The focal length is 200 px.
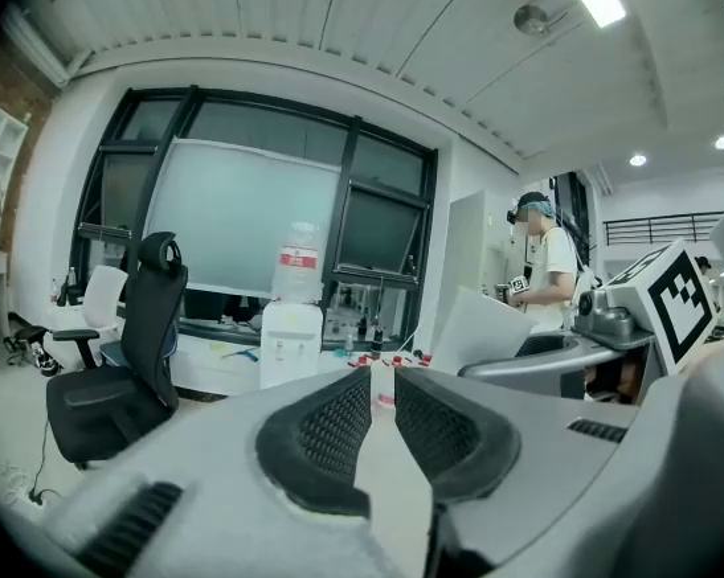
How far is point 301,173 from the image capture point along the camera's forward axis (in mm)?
1568

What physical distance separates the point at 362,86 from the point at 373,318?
230.4 cm

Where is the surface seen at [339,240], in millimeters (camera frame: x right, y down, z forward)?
(-194, -413, 1655)

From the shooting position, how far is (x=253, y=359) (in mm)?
1312

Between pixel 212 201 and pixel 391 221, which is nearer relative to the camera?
pixel 212 201

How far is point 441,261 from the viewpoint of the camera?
5.528 feet

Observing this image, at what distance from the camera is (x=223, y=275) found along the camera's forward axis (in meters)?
1.493

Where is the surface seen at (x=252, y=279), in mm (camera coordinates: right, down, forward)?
(-912, -65, 1570)

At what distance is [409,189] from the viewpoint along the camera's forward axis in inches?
77.25

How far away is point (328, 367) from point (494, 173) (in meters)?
2.638

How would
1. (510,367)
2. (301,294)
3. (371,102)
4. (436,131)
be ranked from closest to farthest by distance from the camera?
1. (510,367)
2. (301,294)
3. (371,102)
4. (436,131)

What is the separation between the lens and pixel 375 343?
169.4 centimetres

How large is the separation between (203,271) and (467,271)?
210.9cm

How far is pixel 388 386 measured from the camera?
1.361m

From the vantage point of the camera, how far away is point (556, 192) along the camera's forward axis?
2269mm

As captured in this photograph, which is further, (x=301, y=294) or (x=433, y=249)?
(x=433, y=249)

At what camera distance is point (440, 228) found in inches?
68.62

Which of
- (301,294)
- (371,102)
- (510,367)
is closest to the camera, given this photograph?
(510,367)

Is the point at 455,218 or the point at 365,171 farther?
the point at 365,171

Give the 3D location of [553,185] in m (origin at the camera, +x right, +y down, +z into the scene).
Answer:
(3.261, -1.721, 2.248)

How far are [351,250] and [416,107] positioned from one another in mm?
1537

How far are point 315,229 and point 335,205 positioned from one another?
69.4cm

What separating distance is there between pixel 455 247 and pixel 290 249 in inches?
49.94
